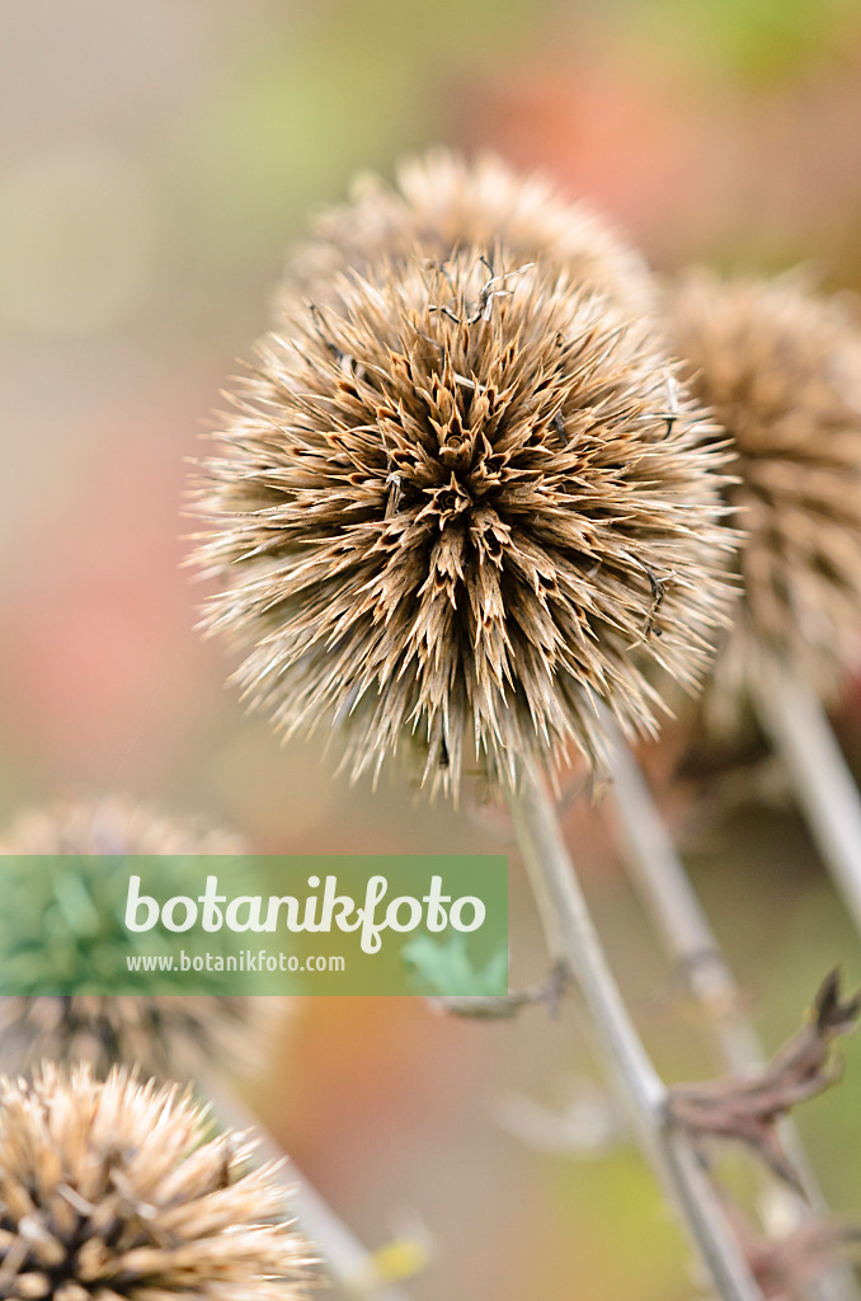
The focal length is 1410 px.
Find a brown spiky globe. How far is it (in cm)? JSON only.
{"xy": [461, 521], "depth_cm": 11.2}
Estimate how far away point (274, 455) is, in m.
0.113
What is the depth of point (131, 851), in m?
0.151
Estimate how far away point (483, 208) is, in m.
0.139
